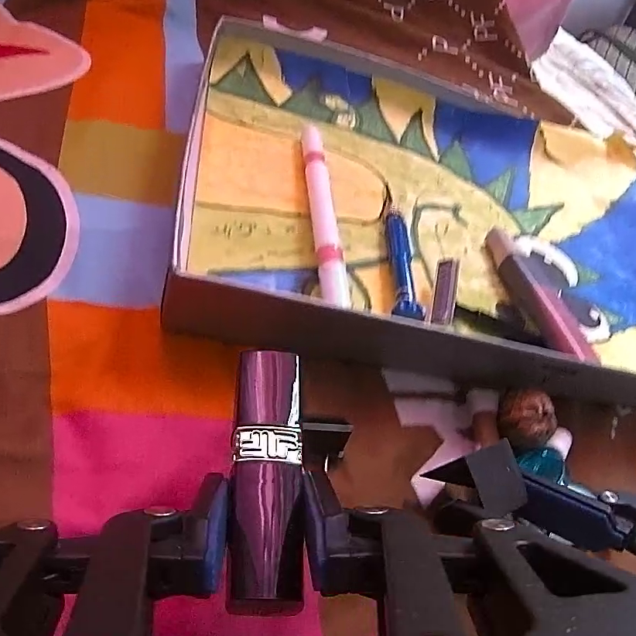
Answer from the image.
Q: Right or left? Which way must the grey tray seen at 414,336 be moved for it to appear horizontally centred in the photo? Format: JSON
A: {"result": "left"}
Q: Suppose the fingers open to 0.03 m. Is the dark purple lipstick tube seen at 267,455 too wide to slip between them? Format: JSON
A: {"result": false}
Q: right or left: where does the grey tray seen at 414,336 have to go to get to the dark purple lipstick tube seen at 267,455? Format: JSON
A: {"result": "left"}
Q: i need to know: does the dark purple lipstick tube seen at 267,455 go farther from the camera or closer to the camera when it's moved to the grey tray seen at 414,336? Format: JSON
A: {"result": "farther"}
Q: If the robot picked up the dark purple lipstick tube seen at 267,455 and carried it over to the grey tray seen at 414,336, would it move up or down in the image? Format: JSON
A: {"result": "up"}
